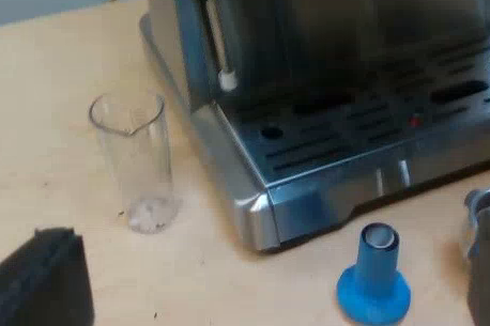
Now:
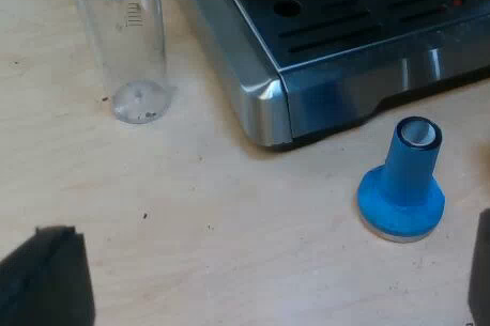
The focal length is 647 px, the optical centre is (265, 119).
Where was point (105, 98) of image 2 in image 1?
[121, 213]
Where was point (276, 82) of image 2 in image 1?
[264, 196]
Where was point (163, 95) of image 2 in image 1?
[170, 208]
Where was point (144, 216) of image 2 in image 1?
[155, 316]
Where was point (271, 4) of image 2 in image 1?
[259, 129]
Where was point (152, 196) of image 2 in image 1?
[161, 297]
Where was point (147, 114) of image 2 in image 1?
[157, 225]
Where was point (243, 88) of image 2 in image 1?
[236, 201]
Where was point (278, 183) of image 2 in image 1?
[269, 282]
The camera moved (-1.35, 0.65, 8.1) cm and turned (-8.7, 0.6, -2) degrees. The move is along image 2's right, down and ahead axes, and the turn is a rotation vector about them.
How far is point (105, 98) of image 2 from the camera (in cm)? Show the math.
Same point in image 1: (121, 213)
Lens distortion: small
Corrected for the turn = (121, 213) rotated by (8.7, -0.6, 2) degrees = (114, 109)
Shift in y = 109 - 98 = 11 px
Pixels from centre = 109 - 119 = -10 px
Depth = (focal length × move down - pixels from centre × move ahead) / shift = (647 × 0.65 - (-10) × 8.1) / 11 = (420.55 - (-81)) / 11 = 501.55 / 11 = 45.6 cm
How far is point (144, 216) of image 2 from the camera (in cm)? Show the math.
Same point in image 1: (155, 316)
Lens distortion: small
Corrected for the turn = (155, 316) rotated by (8.7, -0.6, 2) degrees = (147, 209)
Shift in y = 209 - 216 = -7 px, too small to triangulate
Depth by eye ≈ 38.8 cm
